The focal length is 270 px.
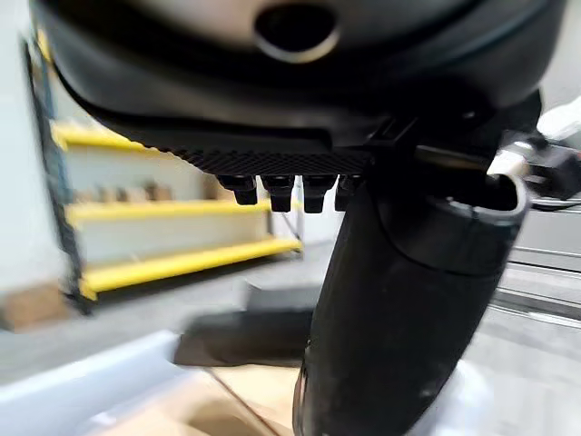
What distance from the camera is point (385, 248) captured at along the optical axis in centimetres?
6.4

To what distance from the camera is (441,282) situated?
6.4 centimetres

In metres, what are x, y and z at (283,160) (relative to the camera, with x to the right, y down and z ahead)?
(-0.006, -0.019, 0.076)

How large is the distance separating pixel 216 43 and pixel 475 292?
73 mm

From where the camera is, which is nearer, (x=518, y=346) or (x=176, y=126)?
(x=176, y=126)

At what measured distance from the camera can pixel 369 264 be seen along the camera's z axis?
0.222 ft

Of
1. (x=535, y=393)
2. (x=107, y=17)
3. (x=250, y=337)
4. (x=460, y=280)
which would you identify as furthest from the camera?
(x=535, y=393)

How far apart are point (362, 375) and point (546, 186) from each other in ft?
0.801

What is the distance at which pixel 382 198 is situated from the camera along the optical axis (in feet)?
0.207

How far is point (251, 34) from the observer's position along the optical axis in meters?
0.042

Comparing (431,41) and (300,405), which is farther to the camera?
(300,405)

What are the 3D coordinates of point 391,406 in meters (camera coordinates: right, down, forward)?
(0.026, 0.053, 0.082)

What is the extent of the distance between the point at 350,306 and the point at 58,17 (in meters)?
0.081

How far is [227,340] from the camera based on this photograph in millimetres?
212

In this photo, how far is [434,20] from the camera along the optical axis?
40 mm

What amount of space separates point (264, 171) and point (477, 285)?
6.5cm

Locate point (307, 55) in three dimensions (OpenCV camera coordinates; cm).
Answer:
(0.1, -2.8, 4.5)

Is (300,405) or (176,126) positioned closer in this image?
(176,126)

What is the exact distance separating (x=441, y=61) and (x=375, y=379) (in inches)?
3.10

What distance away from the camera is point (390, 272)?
2.58 inches

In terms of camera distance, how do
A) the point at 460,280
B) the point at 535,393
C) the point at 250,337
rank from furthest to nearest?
1. the point at 535,393
2. the point at 250,337
3. the point at 460,280

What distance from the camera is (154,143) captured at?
0.209ft

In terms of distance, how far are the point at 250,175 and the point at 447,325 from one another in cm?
7.8
